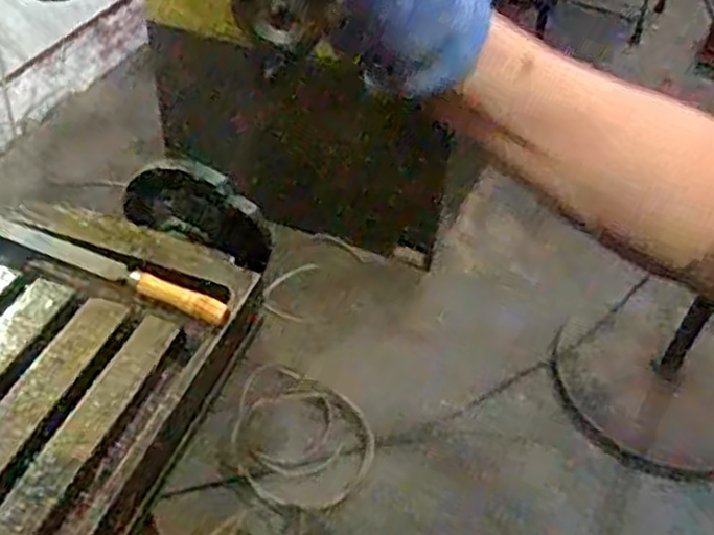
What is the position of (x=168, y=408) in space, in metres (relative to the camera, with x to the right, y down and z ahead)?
(-0.133, 0.098, 0.535)

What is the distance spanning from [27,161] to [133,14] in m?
0.823

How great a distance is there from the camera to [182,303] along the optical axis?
0.592 metres

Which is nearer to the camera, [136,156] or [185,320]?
[185,320]

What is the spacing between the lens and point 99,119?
2204mm

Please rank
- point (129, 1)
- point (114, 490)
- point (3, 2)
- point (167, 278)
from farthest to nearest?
point (129, 1) → point (3, 2) → point (167, 278) → point (114, 490)

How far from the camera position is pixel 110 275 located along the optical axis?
61.8cm

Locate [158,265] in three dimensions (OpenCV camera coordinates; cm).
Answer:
(-16.4, -0.1, 62.5)

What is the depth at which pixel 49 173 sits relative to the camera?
2.034 meters

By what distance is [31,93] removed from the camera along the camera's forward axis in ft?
7.157

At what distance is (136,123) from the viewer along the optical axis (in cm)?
228.9

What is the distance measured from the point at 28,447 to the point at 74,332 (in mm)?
97

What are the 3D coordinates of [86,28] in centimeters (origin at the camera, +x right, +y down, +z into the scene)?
(-89.1, -78.2, 248.7)

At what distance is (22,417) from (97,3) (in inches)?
89.33

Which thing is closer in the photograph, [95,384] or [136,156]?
[95,384]

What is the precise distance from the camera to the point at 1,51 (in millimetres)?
2013

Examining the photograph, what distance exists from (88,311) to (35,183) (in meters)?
1.571

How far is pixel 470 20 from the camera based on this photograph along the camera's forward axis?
277 mm

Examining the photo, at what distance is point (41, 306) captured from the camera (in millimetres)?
597

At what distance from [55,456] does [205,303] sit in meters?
0.156

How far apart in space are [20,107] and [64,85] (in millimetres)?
223

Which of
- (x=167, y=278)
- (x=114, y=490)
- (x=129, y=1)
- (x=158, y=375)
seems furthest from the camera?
(x=129, y=1)

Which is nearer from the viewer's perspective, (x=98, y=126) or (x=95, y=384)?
(x=95, y=384)
